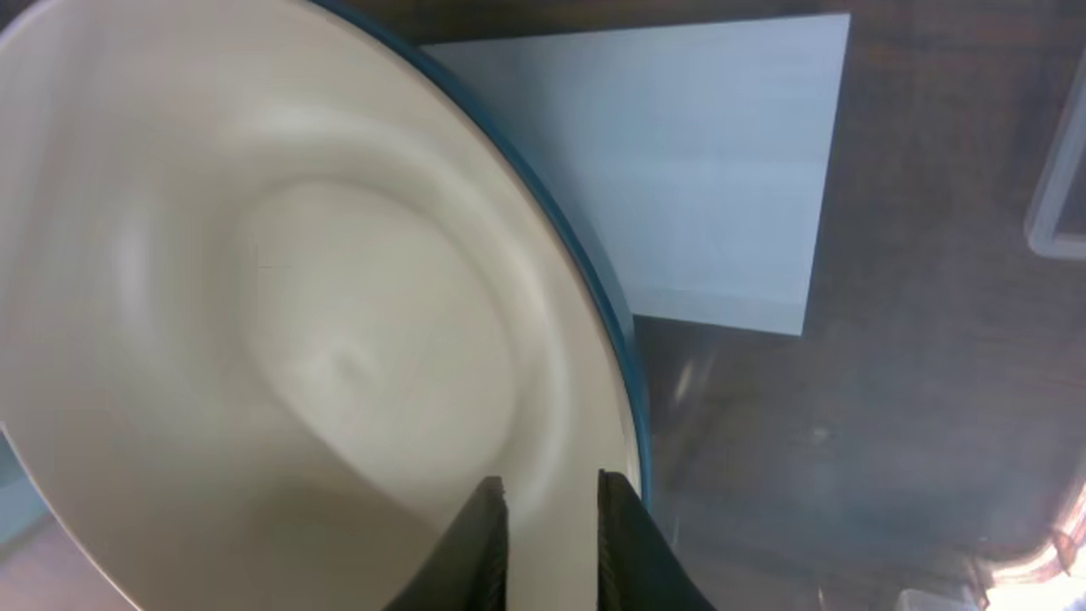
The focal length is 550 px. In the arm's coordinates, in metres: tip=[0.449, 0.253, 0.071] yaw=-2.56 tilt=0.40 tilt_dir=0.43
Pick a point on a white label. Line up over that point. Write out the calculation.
White label: pixel (713, 170)
Where the gripper would land: (638, 341)
Offset right in the picture ≈ 0.015 m
Offset up in the picture ≈ 0.049 m
Picture right, in the arm's axes = (cos(yaw), sin(yaw)) = (cos(-2.56), sin(-2.56)) = (-0.836, -0.549)
Picture up, in the arm's axes = (-sin(yaw), cos(yaw)) = (0.549, -0.836)
Move = offset right × picture right + offset up × picture up = 0.015 × (-0.836, -0.549) + 0.049 × (0.549, -0.836) = (0.014, -0.049) m
Target = tip + move = (0.449, 0.253) + (0.014, -0.049) = (0.463, 0.204) m
Distance to move = √(0.014² + (-0.049)²) = 0.051 m
Already lined up (within 0.02 m)? 0.051 ≥ 0.02, so no
